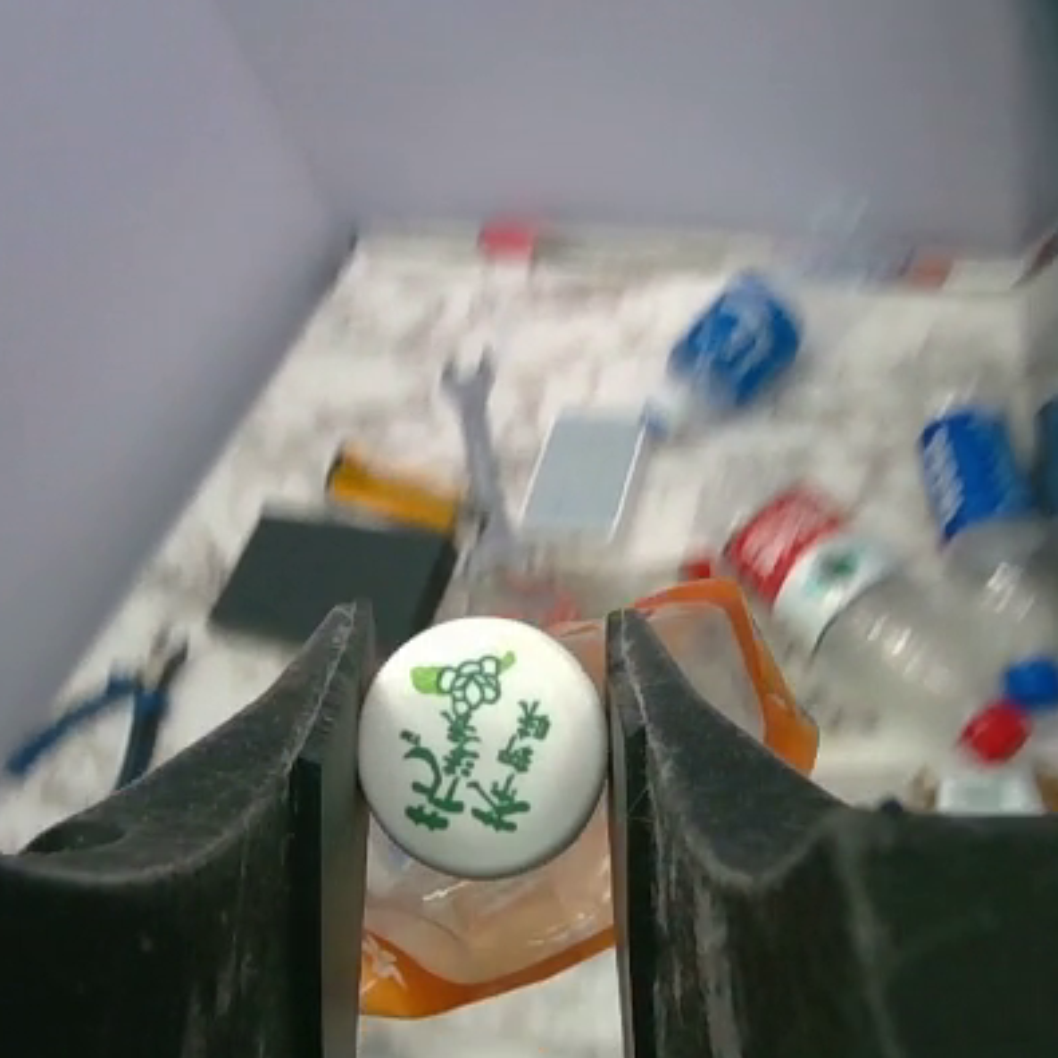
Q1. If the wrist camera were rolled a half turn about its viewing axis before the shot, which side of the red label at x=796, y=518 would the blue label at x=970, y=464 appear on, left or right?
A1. left

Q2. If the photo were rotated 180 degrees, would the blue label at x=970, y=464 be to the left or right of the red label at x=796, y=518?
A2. left

